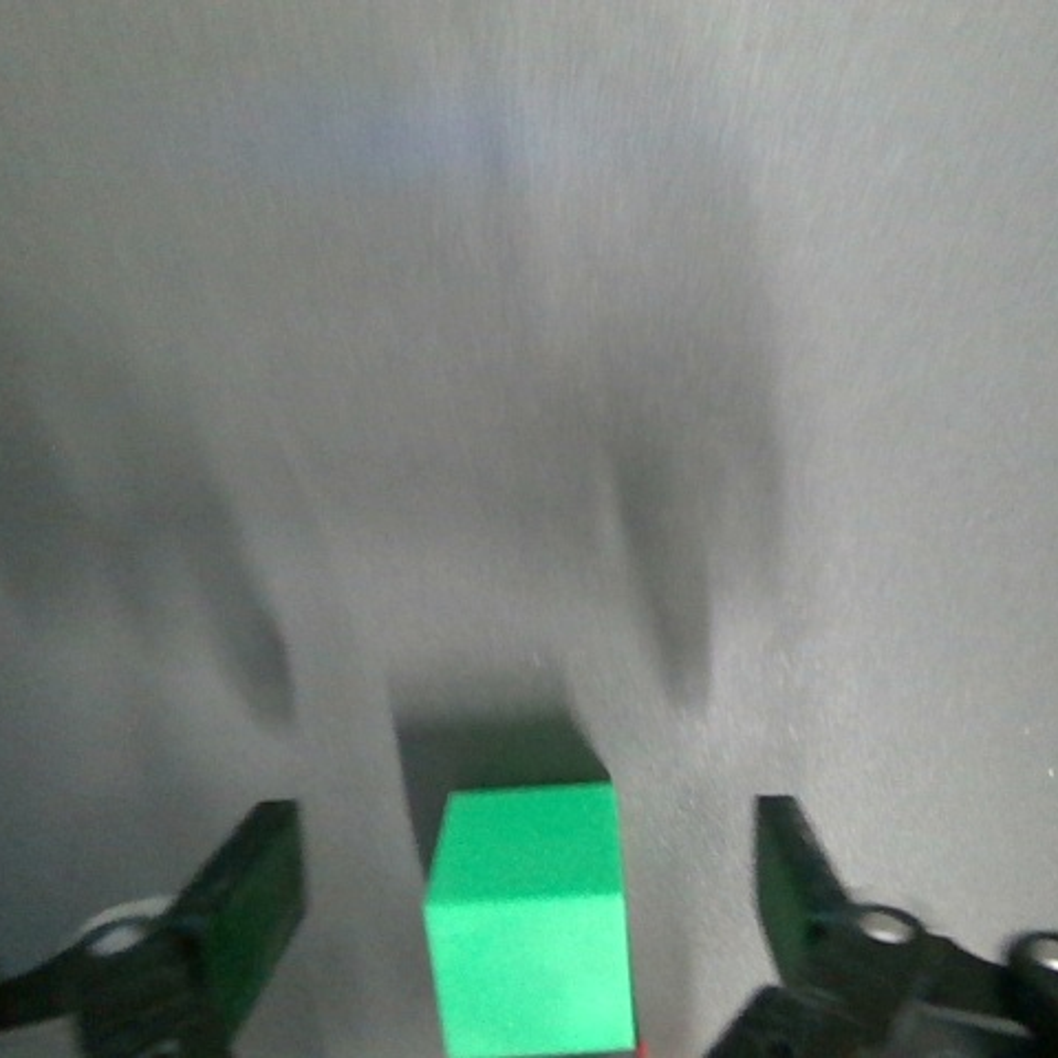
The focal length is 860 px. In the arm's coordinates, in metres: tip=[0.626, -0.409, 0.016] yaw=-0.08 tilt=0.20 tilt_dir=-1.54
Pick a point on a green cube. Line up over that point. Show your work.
Green cube: pixel (525, 915)
Going straight down, the gripper lands at: (530, 861)
Gap right in the picture ≈ 0.000 m
Gap up in the picture ≈ 0.004 m
Picture right, in the arm's axes = (cos(yaw), sin(yaw)) = (cos(-0.08), sin(-0.08)) = (0.997, -0.080)
Picture up, in the arm's axes = (-sin(yaw), cos(yaw)) = (0.080, 0.997)
Move = gap right × picture right + gap up × picture up = 0.000 × (0.997, -0.080) + 0.004 × (0.080, 0.997) = (0.000, 0.004) m
New position = tip + move = (0.626, -0.409) + (0.000, 0.004) = (0.626, -0.405) m
Distance to move = √(0.000² + 0.004²) = 0.004 m
Lined up before the move (within 0.02 m)? 0.004 < 0.02, so yes
